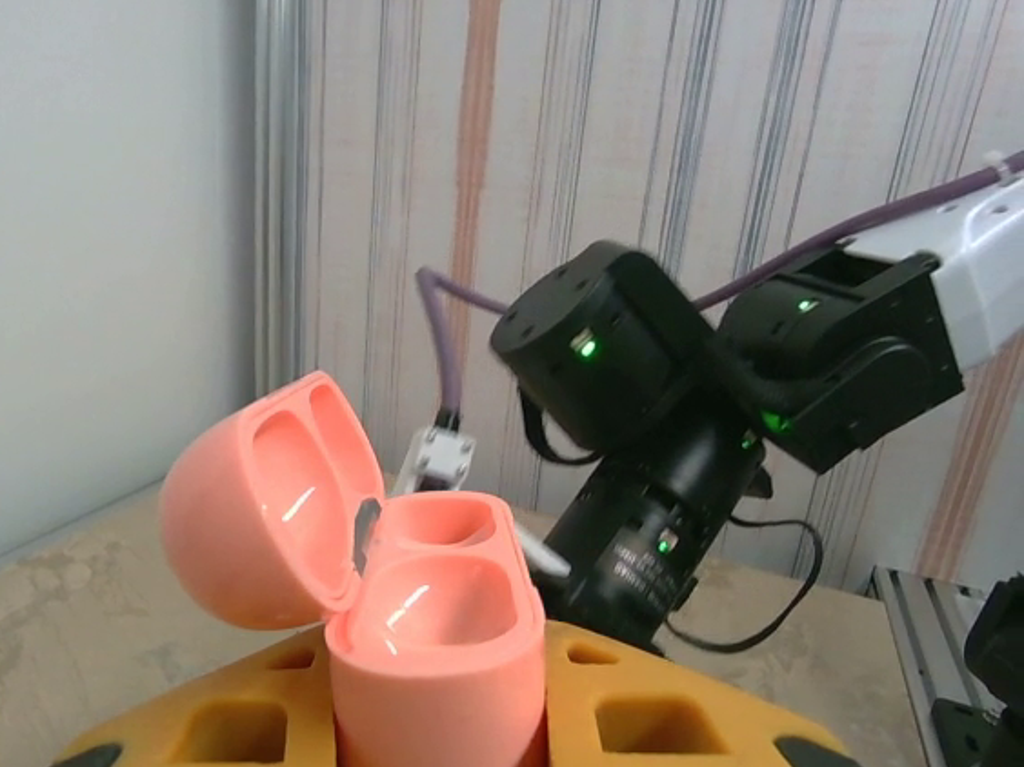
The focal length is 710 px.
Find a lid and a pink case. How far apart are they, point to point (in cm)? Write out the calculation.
Lid: pixel (266, 493), depth ~ 6.9 cm
Pink case: pixel (411, 717), depth ~ 6.0 cm
Gap in the image plane ~ 2.3 cm
Depth gap = 6.9 - 6.0 = 0.9 cm
Total distance = sqrt(gap in the image plane**2 + depth gap**2) = sqrt(2.3**2 + 0.9**2) = 2.5 cm
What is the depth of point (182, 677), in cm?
49.4
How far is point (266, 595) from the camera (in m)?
0.070
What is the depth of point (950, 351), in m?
0.273
